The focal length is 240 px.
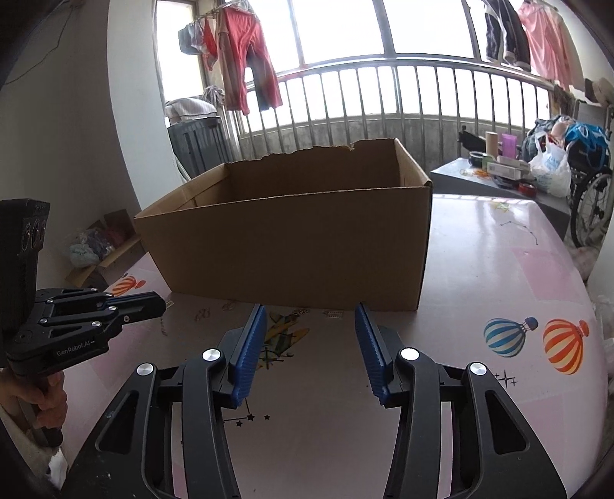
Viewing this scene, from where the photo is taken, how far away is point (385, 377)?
0.065 metres

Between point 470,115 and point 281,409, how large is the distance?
1.765 m

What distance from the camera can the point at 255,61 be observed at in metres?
1.146

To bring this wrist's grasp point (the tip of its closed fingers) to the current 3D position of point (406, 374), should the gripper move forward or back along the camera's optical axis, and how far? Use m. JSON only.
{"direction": "back", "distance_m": 0.064}

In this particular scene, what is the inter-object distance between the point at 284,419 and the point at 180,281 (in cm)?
18.5

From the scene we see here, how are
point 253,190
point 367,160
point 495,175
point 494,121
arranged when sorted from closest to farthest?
point 367,160
point 253,190
point 495,175
point 494,121

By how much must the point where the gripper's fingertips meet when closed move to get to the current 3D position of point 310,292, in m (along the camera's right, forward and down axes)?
(-0.004, 0.060, -0.004)

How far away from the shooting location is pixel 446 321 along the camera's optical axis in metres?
0.164

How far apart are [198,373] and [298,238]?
0.111 meters

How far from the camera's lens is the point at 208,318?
0.210m

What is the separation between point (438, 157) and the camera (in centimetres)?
137.7

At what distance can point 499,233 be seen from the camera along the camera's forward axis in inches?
9.56

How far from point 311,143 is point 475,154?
124.5 cm

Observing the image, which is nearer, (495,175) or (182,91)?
(495,175)

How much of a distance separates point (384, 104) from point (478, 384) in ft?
5.544

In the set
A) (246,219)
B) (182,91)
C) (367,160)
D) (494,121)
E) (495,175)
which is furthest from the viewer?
(182,91)

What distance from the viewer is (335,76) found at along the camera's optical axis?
129.6 cm

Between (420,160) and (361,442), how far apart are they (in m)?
1.700

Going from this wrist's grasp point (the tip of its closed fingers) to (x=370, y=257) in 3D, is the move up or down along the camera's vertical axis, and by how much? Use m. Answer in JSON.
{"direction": "up", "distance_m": 0.033}

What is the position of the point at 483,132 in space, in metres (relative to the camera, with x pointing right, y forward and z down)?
(1.146, 1.129, -0.811)

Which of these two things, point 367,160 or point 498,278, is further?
point 367,160

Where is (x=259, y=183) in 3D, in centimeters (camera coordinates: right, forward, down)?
(-8.4, 34.9, -10.7)

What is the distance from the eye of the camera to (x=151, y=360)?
0.170 m

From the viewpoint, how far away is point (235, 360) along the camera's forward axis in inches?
2.82

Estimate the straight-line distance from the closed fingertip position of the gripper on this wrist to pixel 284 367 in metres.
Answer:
0.061

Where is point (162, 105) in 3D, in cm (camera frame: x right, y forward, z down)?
(-67.2, 73.4, -65.2)

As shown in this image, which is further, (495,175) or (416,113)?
(416,113)
